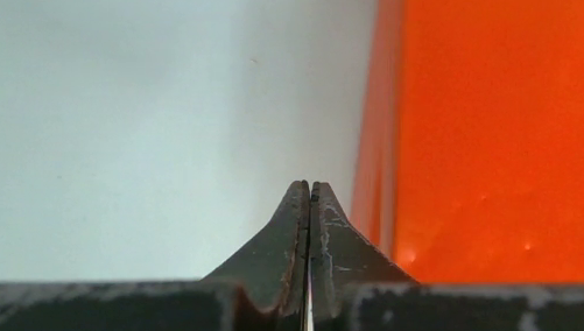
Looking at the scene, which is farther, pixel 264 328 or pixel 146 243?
pixel 146 243

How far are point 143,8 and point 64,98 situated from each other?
0.05 meters

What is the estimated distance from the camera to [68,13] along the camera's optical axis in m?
0.22

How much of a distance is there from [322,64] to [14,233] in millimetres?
157

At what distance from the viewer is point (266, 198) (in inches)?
9.03

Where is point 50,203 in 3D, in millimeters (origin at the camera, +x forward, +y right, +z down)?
(229, -107, 17)

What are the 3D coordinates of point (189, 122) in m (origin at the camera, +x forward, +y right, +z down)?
(0.224, -0.045, -0.019)

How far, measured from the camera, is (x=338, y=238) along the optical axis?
100 millimetres

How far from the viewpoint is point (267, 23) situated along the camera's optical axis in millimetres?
217

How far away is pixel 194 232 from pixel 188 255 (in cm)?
1.1

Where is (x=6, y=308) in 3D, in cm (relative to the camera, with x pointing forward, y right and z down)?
(3.5, -1.9, 0.9)

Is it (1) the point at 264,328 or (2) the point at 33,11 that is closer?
(1) the point at 264,328

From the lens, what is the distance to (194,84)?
8.70 inches

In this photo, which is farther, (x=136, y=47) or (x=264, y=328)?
(x=136, y=47)

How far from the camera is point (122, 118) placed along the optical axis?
0.732ft

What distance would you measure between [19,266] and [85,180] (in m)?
0.05

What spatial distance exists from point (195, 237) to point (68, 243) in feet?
0.19

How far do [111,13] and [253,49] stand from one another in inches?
2.48

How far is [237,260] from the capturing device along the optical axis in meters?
0.09

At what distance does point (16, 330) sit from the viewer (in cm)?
3.4

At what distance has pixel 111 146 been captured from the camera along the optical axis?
225 millimetres
